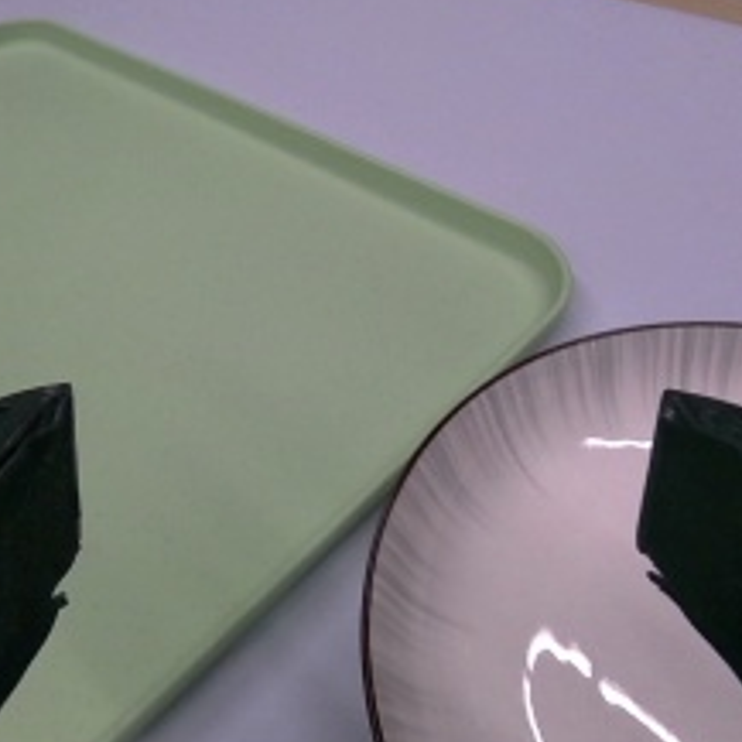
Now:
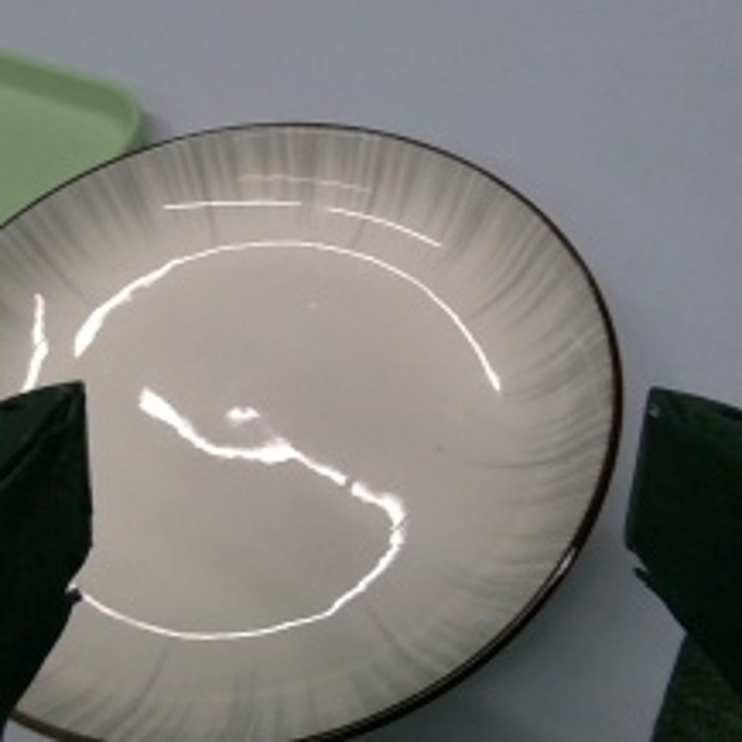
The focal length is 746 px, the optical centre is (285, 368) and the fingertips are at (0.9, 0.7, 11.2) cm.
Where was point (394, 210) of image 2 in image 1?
out of view
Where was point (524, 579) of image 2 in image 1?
out of view
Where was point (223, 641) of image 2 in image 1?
out of view
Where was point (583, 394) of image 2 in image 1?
out of view
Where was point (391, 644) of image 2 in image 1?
out of view
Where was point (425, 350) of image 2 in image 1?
out of view
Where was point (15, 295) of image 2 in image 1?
[471, 473]
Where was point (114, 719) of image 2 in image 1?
out of view
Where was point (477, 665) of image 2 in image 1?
out of view
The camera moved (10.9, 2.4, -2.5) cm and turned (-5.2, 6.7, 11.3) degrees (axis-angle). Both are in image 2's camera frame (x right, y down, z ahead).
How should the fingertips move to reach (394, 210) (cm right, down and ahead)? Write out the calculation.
Same point in image 1: out of view, so can't triangulate
Depth ≈ 22.7 cm
Right of the camera = (x - centre x) * depth / focal length = (394 - 285) * 22.7 / 746 = 3.3 cm
Down from the camera = (y - centre y) * depth / focal length = (210 - 368) * 22.7 / 746 = -4.8 cm
From the fingertips = (right, down, depth) - fingertips = (3.3, -4.8, 22.7) - (0.9, 0.7, 11.2) = (2.4, -5.5, 11.5) cm
If I closed now, would that point be between the fingertips? no
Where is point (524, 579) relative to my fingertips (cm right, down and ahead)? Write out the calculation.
Same point in image 1: out of view, so can't triangulate
Depth ≈ 15.2 cm
Right of the camera = (x - centre x) * depth / focal length = (524 - 285) * 15.2 / 746 = 4.9 cm
Down from the camera = (y - centre y) * depth / focal length = (579 - 368) * 15.2 / 746 = 4.3 cm
From the fingertips = (right, down, depth) - fingertips = (4.9, 4.3, 15.2) - (0.9, 0.7, 11.2) = (4.0, 3.6, 4.0) cm
If I closed now, would that point be between the fingertips? no
